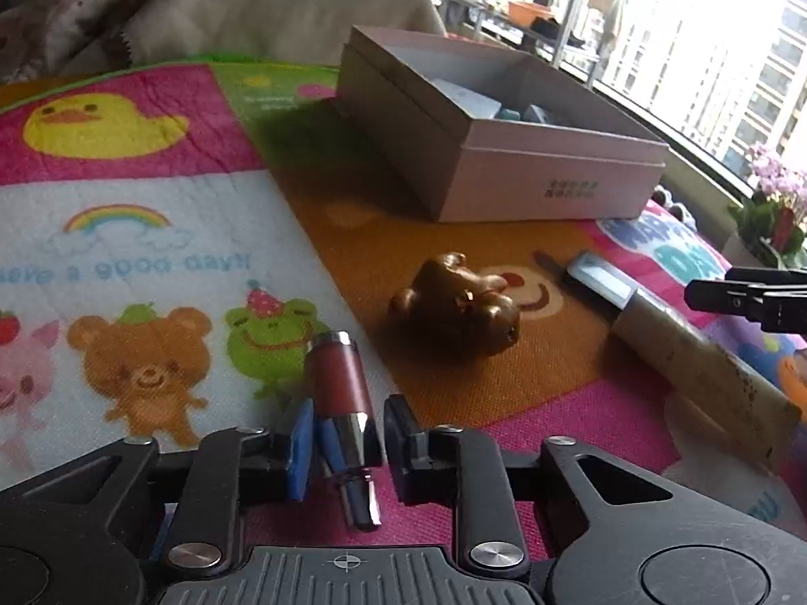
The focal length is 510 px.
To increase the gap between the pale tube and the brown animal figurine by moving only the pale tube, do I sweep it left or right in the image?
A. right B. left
A
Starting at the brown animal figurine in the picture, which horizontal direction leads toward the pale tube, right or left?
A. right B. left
A
